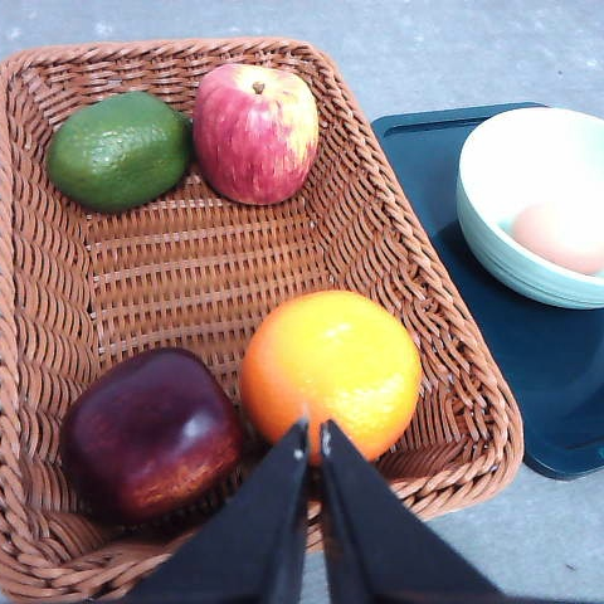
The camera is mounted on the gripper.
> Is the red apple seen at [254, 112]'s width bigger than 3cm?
Yes.
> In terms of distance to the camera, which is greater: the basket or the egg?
The egg.
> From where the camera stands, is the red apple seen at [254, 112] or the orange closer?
The orange.
